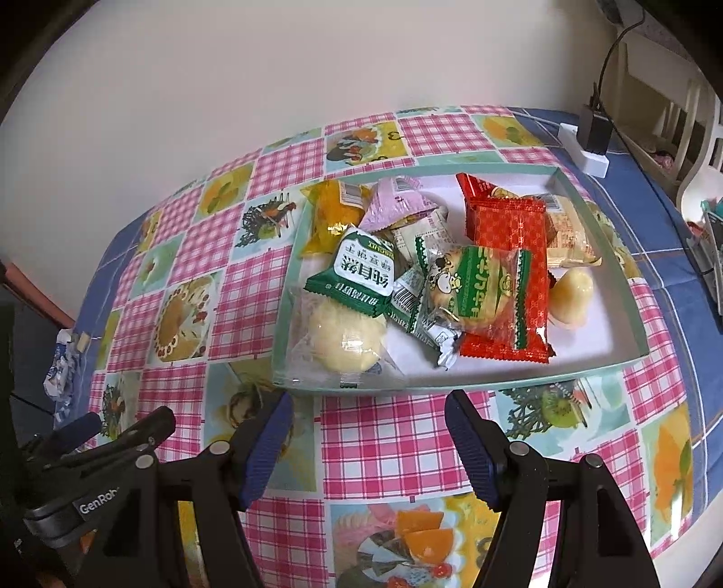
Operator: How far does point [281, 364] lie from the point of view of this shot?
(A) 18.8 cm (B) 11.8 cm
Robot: (A) 18.8 cm
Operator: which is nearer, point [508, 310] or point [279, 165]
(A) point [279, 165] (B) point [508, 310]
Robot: (B) point [508, 310]
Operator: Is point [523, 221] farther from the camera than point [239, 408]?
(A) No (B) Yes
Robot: (A) No
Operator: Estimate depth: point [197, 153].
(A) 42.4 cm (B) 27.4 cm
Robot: (A) 42.4 cm
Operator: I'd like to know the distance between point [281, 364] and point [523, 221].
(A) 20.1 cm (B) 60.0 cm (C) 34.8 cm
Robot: (A) 20.1 cm
